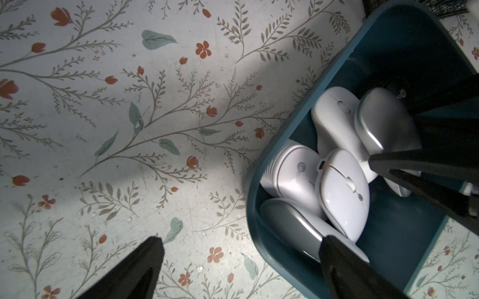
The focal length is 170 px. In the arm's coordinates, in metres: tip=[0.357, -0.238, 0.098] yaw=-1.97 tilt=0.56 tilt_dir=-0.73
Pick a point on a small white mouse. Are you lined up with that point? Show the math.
Small white mouse: at (341, 183)
Spot straight below the gripper: (223, 204)
Offset right in the picture ~ 0.092 m
Offset up in the picture ~ 0.026 m
Picture right, in the arm's axes = (cos(yaw), sin(yaw)) = (cos(-1.97), sin(-1.97)) = (-0.389, -0.921)
Picture up, in the arm's axes = (-sin(yaw), cos(yaw)) = (0.921, -0.389)
Move = offset right * picture right + offset up * picture up = 0.092 * (-0.389, -0.921) + 0.026 * (0.921, -0.389) = (-0.012, -0.095) m
Goal = tip + move = (0.357, -0.238) + (-0.012, -0.095) = (0.345, -0.333) m
Length of the move = sqrt((-0.012)**2 + (-0.095)**2) = 0.096 m
Lined up (within 0.02 m)? 0.096 >= 0.02, so no
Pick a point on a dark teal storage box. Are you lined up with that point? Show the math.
Dark teal storage box: at (403, 44)
Spot straight below the gripper: (223, 204)
Offset right in the picture ~ 0.177 m
Offset up in the picture ~ 0.153 m
Picture right, in the arm's axes = (cos(yaw), sin(yaw)) = (cos(-1.97), sin(-1.97)) = (-0.389, -0.921)
Picture up, in the arm's axes = (-sin(yaw), cos(yaw)) = (0.921, -0.389)
Move = offset right * picture right + offset up * picture up = 0.177 * (-0.389, -0.921) + 0.153 * (0.921, -0.389) = (0.072, -0.223) m
Goal = tip + move = (0.357, -0.238) + (0.072, -0.223) = (0.429, -0.461) m
Length of the move = sqrt(0.072**2 + (-0.223)**2) = 0.234 m
Lined up (within 0.02 m)? 0.234 >= 0.02, so no
